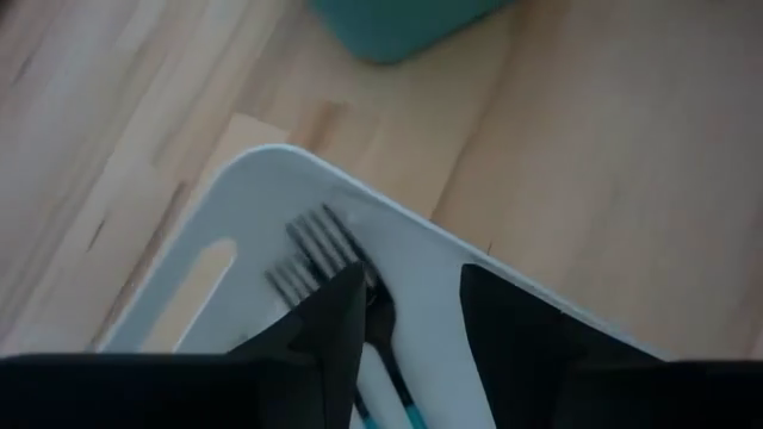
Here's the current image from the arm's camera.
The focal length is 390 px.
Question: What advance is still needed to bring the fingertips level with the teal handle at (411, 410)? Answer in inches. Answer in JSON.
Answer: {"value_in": 1.3}

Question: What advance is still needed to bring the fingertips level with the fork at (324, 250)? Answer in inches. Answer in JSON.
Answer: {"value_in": 3.1}

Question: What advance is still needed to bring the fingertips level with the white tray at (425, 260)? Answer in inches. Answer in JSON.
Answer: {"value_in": 2.8}

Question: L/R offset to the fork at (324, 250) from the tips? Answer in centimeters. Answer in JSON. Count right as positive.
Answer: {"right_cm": -4.0}

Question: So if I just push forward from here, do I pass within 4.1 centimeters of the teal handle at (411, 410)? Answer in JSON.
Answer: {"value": false}

